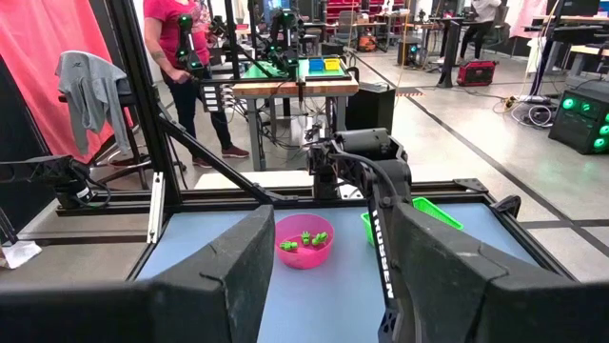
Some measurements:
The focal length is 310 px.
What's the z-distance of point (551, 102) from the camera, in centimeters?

It's about 336 cm away.

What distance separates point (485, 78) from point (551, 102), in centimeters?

I get 147 cm.

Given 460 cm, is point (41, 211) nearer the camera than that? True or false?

true

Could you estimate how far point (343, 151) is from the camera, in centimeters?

About 39 cm.

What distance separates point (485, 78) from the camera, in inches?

Somewhere near 184 in.

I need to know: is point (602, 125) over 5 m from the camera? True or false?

false

